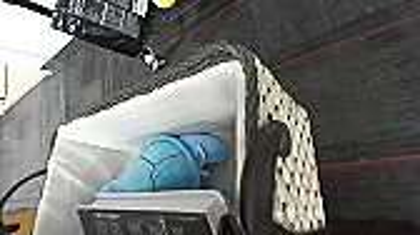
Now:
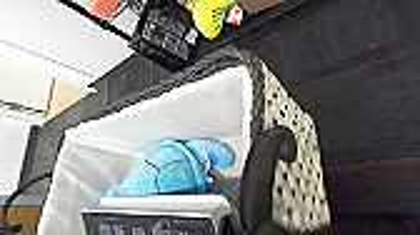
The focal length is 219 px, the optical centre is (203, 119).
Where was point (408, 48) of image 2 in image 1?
[417, 12]
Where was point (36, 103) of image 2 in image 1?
out of view
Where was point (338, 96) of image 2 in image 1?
[326, 77]
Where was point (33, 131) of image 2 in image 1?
out of view
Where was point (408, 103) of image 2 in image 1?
[413, 86]
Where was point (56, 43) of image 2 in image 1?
out of view
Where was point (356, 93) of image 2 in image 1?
[348, 74]
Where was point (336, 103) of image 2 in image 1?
[323, 87]
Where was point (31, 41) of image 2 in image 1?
out of view
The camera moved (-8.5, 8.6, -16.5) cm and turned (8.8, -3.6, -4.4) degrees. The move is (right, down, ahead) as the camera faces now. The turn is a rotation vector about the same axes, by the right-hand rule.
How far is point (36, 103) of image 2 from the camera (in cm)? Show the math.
Match in image 1: out of view, so can't triangulate
Depth ≈ 265.7 cm
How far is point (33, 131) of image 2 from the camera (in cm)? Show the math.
Match in image 1: out of view, so can't triangulate
Depth ≈ 272.0 cm
